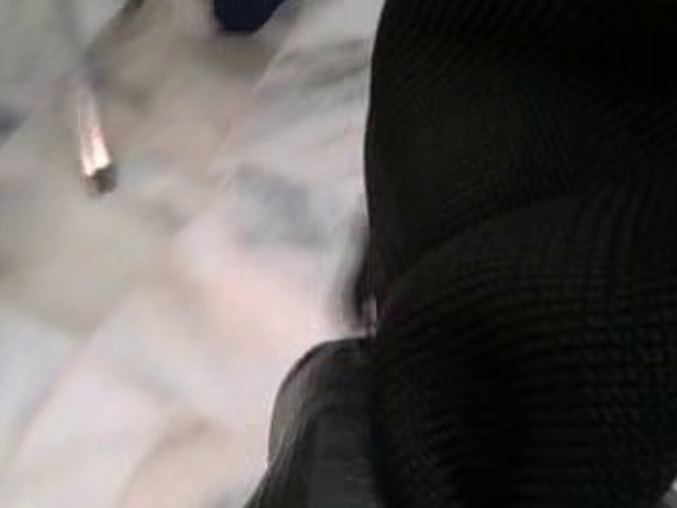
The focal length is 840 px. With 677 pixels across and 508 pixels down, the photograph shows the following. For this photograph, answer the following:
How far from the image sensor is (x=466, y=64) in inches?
3.05

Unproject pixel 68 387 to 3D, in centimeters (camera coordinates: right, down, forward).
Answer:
(-29.7, 14.9, 92.9)

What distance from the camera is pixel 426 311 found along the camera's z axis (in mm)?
64

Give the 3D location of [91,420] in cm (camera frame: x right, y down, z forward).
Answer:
(-26.5, 18.1, 89.9)

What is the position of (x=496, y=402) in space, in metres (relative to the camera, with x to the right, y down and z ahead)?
(0.011, 0.011, 0.058)

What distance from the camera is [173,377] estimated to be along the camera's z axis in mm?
924

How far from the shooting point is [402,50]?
84 millimetres

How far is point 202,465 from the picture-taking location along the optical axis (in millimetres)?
853

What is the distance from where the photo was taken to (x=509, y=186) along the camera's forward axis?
0.073 meters

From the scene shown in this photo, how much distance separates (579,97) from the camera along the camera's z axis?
2.73 inches

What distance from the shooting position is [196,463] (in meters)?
0.855

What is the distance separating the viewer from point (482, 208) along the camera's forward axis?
2.91 inches
